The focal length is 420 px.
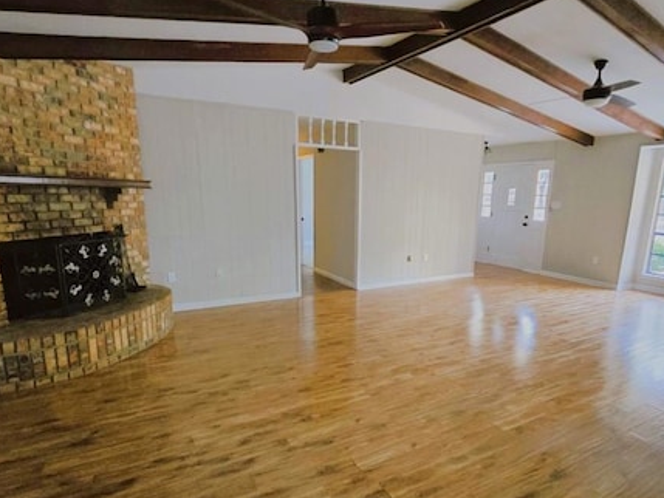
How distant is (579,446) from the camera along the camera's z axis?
233 centimetres

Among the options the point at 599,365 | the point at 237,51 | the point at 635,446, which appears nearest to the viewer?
the point at 635,446

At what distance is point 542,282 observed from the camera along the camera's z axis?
7.00m

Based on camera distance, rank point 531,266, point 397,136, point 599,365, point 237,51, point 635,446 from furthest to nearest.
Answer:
point 531,266 → point 397,136 → point 237,51 → point 599,365 → point 635,446

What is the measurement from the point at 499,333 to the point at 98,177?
4275mm

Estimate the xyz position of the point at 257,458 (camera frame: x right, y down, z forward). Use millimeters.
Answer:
(-415, 1190, 2270)

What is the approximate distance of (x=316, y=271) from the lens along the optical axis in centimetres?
773

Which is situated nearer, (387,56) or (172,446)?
(172,446)

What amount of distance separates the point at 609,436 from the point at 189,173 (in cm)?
480

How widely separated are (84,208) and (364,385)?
3053 millimetres

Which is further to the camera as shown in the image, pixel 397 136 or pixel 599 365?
pixel 397 136

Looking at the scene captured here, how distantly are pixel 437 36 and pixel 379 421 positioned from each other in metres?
3.43

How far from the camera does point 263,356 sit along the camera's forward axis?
3762 millimetres

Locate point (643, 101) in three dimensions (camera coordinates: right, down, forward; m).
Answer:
(3.81, -1.78, 5.09)

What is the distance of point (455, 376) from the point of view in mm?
3278

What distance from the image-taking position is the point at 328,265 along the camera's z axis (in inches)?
287

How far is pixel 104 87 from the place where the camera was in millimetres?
4270

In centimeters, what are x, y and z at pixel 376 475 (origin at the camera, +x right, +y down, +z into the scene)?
(24, 122, 210)

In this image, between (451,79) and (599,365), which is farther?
(451,79)

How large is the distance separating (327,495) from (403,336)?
2452 millimetres

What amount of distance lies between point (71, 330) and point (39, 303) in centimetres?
54

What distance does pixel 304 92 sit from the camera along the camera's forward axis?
18.2ft

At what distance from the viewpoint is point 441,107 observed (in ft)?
21.4
